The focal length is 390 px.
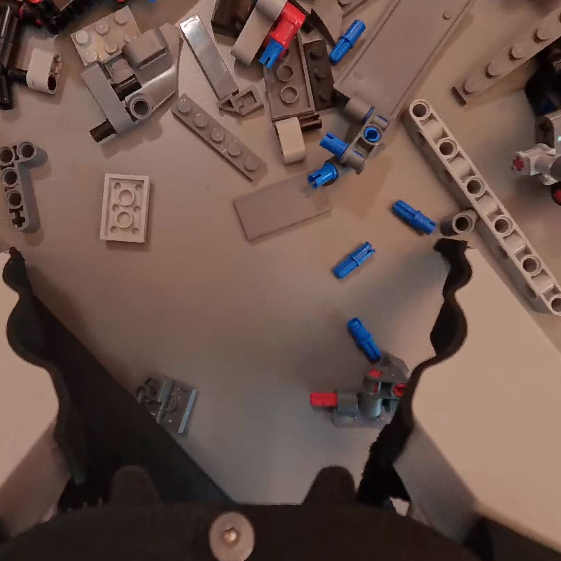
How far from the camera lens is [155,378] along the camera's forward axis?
0.135 meters

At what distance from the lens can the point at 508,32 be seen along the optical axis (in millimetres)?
148

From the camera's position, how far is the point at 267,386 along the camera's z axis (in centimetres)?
14.3

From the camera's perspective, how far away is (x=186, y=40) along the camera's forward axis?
0.458 feet

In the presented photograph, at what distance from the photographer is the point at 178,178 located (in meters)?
0.140

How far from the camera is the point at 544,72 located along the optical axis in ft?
0.454

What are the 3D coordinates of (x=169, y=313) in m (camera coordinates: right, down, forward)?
(-0.042, 0.012, 0.140)

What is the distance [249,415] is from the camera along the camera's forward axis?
14.3cm

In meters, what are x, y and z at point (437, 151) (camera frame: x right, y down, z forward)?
(0.052, -0.044, 0.139)

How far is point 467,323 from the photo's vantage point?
96 mm

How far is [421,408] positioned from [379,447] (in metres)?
0.079

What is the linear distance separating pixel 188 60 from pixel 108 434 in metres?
0.134

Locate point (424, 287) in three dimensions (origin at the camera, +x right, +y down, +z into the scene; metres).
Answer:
(0.050, 0.003, 0.147)

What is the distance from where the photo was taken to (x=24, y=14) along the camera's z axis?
5.06 inches
